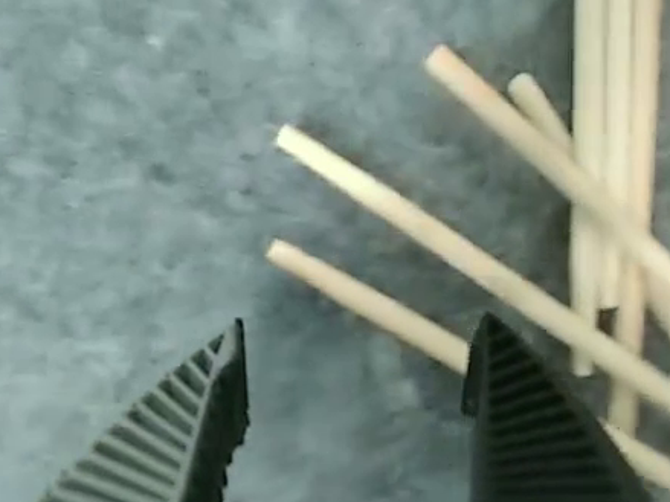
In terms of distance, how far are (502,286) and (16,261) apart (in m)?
0.094

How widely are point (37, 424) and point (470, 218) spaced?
0.095m

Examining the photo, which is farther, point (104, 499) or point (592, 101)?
point (592, 101)

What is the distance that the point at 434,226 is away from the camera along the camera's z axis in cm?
13.2

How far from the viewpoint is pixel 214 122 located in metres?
0.133

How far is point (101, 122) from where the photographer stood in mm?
131

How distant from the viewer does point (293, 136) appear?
13.0cm

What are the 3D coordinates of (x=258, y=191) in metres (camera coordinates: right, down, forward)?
(-0.015, -0.012, 0.134)

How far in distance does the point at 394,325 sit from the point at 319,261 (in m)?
0.019

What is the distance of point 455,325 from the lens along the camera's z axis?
14.0cm

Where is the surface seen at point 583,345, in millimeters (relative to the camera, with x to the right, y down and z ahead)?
(49, 19, 136)

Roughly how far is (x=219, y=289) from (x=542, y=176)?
69mm

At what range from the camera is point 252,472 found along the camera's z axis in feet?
0.456

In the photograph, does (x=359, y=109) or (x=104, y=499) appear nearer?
(x=104, y=499)

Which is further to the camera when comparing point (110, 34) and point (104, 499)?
point (110, 34)

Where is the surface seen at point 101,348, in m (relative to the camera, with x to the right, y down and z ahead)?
(-0.046, 0.019, 0.134)

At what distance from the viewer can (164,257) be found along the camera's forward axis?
0.440ft

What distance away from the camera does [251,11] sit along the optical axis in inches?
5.17

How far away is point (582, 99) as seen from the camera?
0.134m

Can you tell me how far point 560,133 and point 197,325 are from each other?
8.1 centimetres

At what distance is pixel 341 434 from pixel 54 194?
0.241ft
